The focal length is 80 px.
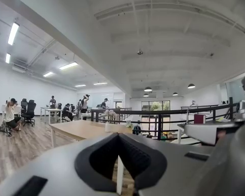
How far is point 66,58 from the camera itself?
3.04 m

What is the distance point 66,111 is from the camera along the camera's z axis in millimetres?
3684

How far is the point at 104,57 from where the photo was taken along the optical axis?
6.684ft

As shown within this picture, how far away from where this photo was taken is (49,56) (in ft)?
8.56

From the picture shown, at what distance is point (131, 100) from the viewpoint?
683.9 cm

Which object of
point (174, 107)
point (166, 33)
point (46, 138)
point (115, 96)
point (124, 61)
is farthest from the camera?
point (174, 107)

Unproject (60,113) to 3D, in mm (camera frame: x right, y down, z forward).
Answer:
(-3474, 914, 3524)

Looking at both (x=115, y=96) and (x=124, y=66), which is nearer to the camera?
(x=124, y=66)

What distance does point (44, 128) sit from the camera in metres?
2.11

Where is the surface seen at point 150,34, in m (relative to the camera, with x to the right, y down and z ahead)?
(1.032, -2.191, 2.177)

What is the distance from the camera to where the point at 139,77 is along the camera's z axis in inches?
229.51

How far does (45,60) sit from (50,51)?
1058 millimetres

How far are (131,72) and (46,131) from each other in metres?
5.61

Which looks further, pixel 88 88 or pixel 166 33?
pixel 88 88

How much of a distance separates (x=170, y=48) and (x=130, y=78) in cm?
360.1

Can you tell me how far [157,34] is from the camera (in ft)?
7.04

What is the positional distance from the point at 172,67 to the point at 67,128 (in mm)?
5821
